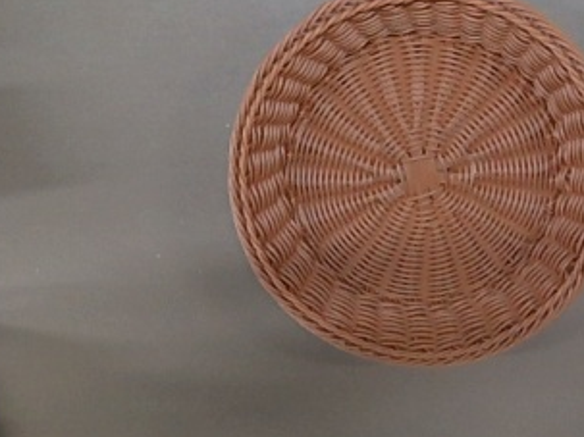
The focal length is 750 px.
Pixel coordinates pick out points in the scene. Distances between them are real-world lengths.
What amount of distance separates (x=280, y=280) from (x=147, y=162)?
0.151 meters

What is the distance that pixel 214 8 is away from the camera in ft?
1.994

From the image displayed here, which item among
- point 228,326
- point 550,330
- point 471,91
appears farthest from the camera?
point 228,326

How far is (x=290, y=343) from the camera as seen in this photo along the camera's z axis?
65.0 centimetres

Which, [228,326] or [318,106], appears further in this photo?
[228,326]

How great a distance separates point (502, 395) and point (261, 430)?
0.215m

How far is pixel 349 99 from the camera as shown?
0.590m

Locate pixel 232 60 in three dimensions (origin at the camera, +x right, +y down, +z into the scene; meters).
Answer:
(-0.045, -0.126, 0.613)

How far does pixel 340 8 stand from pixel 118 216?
258 millimetres

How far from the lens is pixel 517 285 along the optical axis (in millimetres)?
584

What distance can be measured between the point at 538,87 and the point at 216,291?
31.5 centimetres

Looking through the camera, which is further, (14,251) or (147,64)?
(14,251)

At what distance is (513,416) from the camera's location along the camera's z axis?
0.633 meters

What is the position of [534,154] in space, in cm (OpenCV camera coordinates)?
(19.3, -5.1, 57.5)

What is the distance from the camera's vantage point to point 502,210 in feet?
1.928

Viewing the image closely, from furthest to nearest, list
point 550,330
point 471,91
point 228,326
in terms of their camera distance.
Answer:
point 228,326 > point 550,330 > point 471,91

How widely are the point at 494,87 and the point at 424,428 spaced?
0.989 feet

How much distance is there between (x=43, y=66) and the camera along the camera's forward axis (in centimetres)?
63.7

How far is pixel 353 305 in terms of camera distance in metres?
0.608

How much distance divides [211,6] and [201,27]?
0.060 ft

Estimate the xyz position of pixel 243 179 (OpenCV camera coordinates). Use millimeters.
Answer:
(-34, -29, 573)

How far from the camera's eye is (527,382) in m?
0.625

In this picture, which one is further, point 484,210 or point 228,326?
point 228,326
